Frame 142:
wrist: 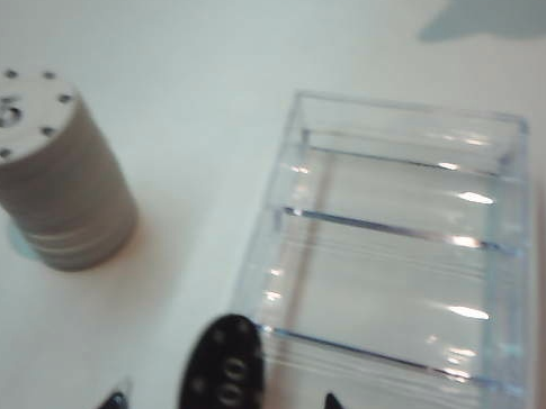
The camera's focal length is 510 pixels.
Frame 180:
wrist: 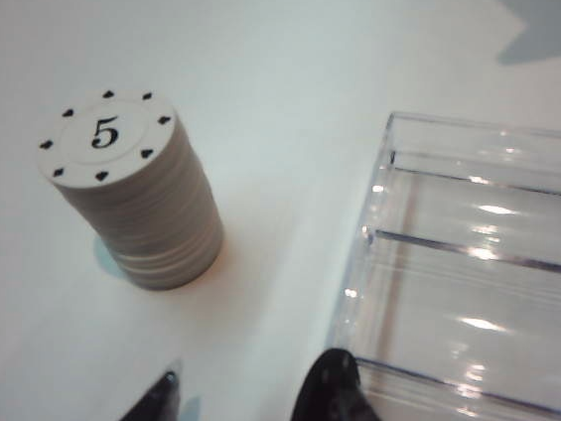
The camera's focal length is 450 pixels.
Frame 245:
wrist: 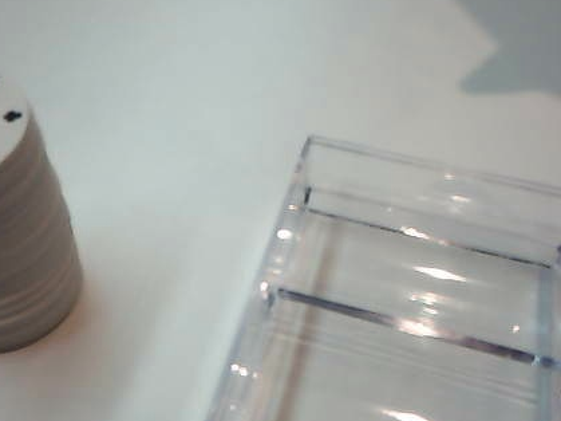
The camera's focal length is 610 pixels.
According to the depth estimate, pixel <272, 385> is 144 mm from the camera.
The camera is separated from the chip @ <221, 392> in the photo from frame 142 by 119 mm.
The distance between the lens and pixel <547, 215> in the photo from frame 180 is 148 mm.
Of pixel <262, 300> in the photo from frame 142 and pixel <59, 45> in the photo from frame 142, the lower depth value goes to pixel <262, 300> in the photo from frame 142.
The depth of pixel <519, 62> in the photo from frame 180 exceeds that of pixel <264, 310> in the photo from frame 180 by 46 mm.
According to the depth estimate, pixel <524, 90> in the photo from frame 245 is 218 mm from the camera.
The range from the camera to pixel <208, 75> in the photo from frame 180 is 218 mm.
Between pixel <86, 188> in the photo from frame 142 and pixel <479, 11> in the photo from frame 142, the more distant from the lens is pixel <479, 11> in the photo from frame 142.
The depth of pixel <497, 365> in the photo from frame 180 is 125 mm.
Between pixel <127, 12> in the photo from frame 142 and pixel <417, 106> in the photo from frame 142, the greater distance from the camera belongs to pixel <127, 12> in the photo from frame 142.
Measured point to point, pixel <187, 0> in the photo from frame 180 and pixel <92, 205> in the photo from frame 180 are 184 mm apart.
